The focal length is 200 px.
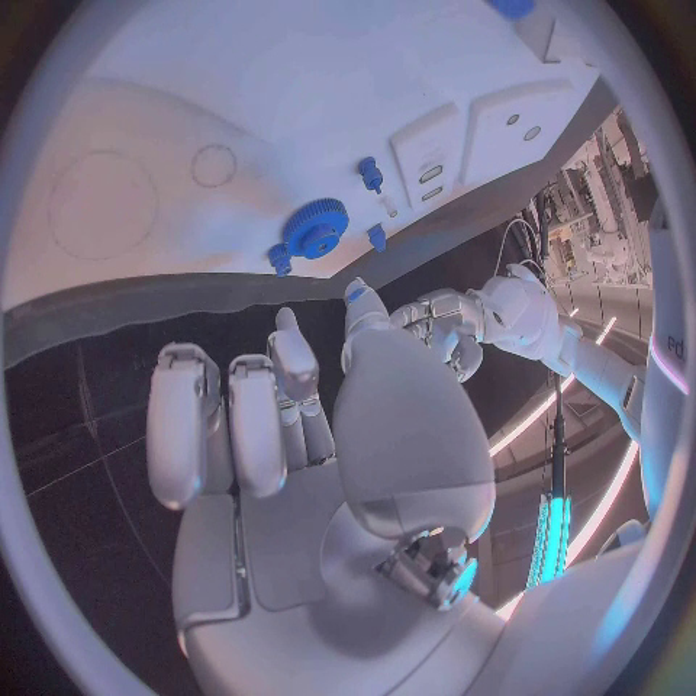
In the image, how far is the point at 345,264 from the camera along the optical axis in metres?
0.319

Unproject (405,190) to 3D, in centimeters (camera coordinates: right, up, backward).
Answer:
(6.5, 12.8, -16.9)

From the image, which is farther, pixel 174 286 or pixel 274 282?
pixel 274 282

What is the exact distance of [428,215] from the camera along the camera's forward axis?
9.92 inches

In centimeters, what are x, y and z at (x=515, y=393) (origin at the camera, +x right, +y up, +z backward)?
(125.3, -26.8, -106.0)

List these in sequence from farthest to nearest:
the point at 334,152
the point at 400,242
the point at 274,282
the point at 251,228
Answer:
the point at 400,242, the point at 274,282, the point at 251,228, the point at 334,152

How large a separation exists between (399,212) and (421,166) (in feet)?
0.281

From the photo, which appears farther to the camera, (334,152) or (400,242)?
(400,242)

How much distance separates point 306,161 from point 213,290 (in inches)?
6.16

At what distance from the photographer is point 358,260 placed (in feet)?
1.073

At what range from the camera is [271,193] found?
0.370ft

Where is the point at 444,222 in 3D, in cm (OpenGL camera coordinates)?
(19.1, 18.5, -30.5)

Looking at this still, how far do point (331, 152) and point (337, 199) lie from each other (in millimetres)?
50

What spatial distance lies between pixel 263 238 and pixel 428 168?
15.5 centimetres

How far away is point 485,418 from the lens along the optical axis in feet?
3.478

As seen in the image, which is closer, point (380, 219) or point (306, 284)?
point (380, 219)

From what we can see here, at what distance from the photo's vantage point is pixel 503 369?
3.456 ft

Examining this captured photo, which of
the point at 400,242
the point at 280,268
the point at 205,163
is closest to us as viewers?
the point at 205,163

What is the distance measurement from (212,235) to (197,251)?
0.018m

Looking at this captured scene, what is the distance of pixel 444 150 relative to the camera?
0.116 metres

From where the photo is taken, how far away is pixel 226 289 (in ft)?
0.668

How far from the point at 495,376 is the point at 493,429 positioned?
1.006 ft

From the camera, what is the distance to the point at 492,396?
1061 mm
